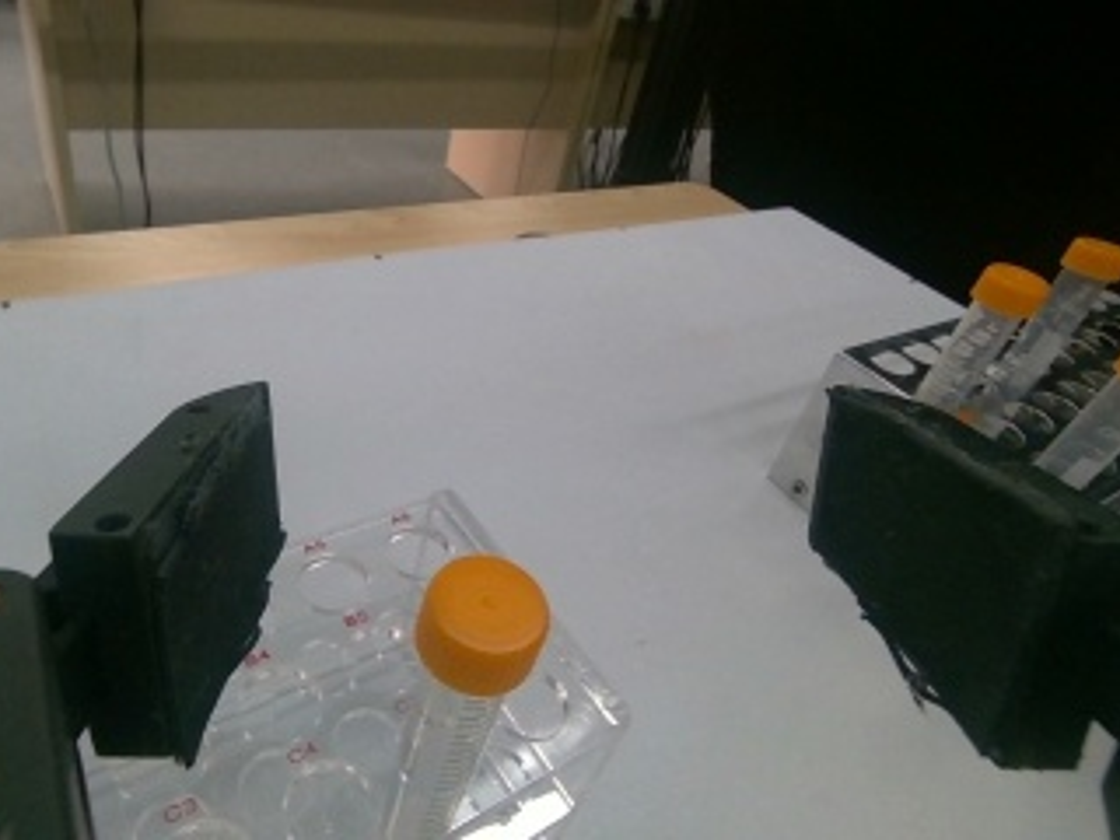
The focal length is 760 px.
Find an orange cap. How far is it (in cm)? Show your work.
Position in the image: (488, 614)
Edge pixels: (483, 558), (483, 694)
Span in pixels = 694 - 558 = 136 px
Physical span: about 2.2 cm
Distance = focal length * physical span / span in pixels = 760 * 2.2 / 136 = 12.3 cm
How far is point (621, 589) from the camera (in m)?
0.292
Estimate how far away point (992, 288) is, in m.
0.266
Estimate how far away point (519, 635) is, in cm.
12.0
